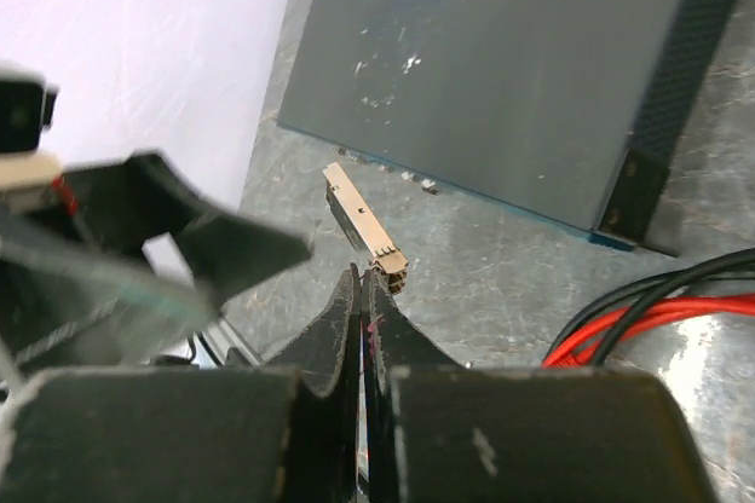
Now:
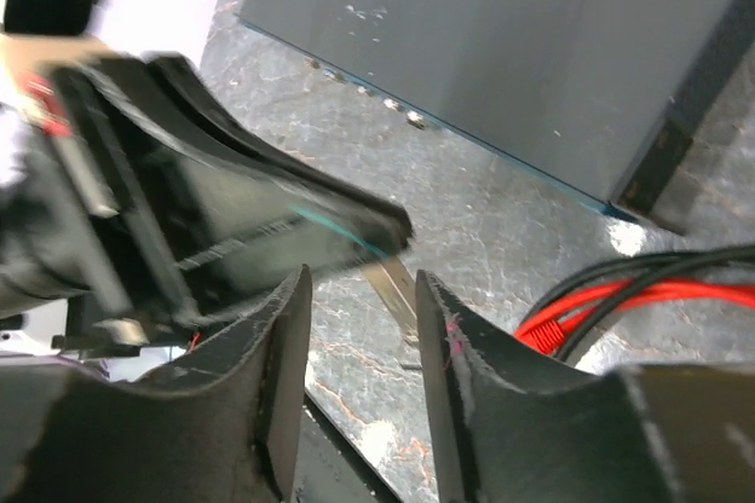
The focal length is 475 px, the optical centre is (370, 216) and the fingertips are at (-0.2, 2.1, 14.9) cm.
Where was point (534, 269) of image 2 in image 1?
[549, 309]
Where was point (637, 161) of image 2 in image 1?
[609, 189]
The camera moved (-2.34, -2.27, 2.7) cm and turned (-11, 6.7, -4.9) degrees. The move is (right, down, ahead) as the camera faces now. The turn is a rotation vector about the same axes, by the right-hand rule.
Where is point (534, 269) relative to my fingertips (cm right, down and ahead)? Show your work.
In image 1: (549, 309)
Lens distortion: small
Without the rotation = (549, 309) rotated by (11, -6.7, 4.9) degrees = (481, 227)
Disparity in x = 481 - 534 = -53 px
Pixels from centre = 481 - 370 = 111 px
Depth = (focal length * move right - pixels from centre * move ahead) / disparity = (475 * (-2.34) - 111 * 2.7) / (-53) = (-1111.5 - 299.7) / (-53) = -1411.2 / (-53) = 26.6 cm
Right of the camera = (x - centre x) * depth / focal length = (534 - 370) * 26.6 / 475 = 9.2 cm
Down from the camera = (y - centre y) * depth / focal length = (269 - 216) * 26.6 / 475 = 3.0 cm
From the fingertips = (right, down, depth) - fingertips = (9.2, 3.0, 26.6) - (-0.2, 2.1, 14.9) = (9.4, 0.9, 11.7) cm
Would closing now pinch that exact spot? no
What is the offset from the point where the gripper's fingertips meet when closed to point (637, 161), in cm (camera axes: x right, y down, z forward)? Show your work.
In image 1: (609, 189)
Lens distortion: small
Without the rotation = (609, 189) rotated by (11, -6.7, 4.9) degrees = (553, 117)
Disparity in x = 553 - 637 = -84 px
Pixels from centre = 553 - 370 = 183 px
Depth = (focal length * move right - pixels from centre * move ahead) / disparity = (475 * (-2.34) - 183 * 2.7) / (-84) = (-1111.5 - 494.1) / (-84) = -1605.6 / (-84) = 19.1 cm
Right of the camera = (x - centre x) * depth / focal length = (637 - 370) * 19.1 / 475 = 10.7 cm
Down from the camera = (y - centre y) * depth / focal length = (161 - 216) * 19.1 / 475 = -2.2 cm
From the fingertips = (right, down, depth) - fingertips = (10.7, -2.2, 19.1) - (-0.2, 2.1, 14.9) = (10.9, -4.3, 4.2) cm
Would closing now pinch that exact spot? no
